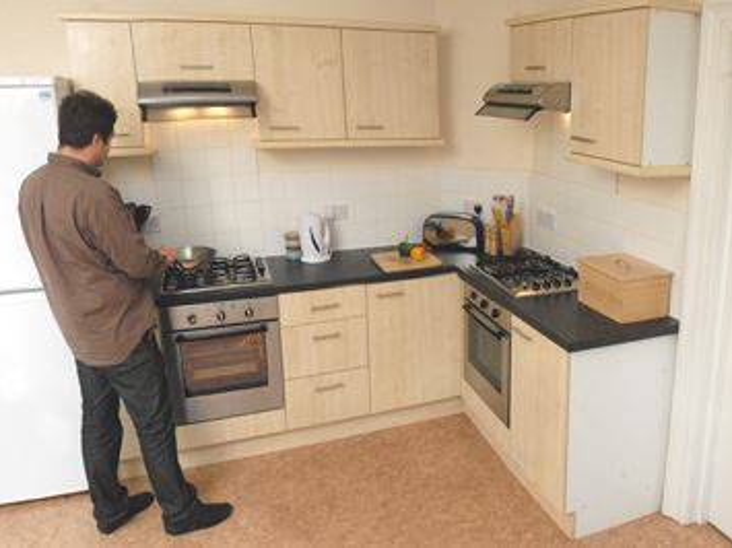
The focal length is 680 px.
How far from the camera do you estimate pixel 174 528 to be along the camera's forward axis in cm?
261

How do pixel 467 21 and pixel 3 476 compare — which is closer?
pixel 3 476

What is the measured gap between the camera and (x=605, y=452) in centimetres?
266

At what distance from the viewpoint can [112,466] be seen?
261 centimetres

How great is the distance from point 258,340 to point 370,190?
3.58 ft

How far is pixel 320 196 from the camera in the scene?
3543mm

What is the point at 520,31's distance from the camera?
2982 mm

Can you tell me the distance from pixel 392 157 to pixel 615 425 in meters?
1.71

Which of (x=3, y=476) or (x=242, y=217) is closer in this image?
(x=3, y=476)

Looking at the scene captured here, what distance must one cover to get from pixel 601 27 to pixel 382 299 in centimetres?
139

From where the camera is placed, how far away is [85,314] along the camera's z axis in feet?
7.51

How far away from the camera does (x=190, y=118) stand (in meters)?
3.18

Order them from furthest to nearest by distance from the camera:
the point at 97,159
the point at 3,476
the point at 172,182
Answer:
the point at 172,182
the point at 3,476
the point at 97,159

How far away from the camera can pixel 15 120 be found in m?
2.37

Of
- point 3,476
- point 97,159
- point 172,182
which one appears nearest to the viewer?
point 97,159

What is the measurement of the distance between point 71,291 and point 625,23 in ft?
6.82

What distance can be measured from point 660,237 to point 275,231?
68.2 inches

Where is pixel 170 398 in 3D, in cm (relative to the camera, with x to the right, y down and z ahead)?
(-80, 51, 268)

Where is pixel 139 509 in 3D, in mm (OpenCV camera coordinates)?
(-956, 996, 2759)

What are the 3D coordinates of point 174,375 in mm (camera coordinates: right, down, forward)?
(-846, 450, 2907)

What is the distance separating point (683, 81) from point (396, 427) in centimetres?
196

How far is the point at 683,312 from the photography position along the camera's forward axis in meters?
2.59

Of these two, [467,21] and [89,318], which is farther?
[467,21]
